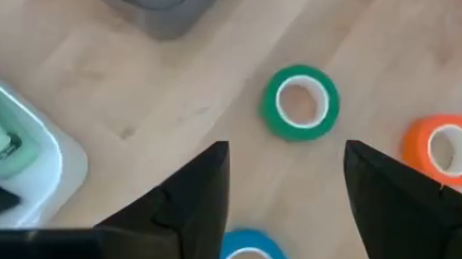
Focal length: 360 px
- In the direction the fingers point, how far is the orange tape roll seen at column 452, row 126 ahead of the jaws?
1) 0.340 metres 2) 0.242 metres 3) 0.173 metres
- 3
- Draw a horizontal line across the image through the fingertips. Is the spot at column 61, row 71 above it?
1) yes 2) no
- 1
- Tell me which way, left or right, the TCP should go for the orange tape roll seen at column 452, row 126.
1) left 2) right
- 2
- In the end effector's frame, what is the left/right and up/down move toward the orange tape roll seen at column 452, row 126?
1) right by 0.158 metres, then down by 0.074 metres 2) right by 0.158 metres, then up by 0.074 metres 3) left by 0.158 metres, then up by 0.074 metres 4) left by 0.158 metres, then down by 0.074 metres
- 1
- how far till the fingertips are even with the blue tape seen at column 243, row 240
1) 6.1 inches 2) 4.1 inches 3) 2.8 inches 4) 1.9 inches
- 2
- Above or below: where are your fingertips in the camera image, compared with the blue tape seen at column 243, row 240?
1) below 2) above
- 2
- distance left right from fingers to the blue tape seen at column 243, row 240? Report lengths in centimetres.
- Left by 1.7 centimetres
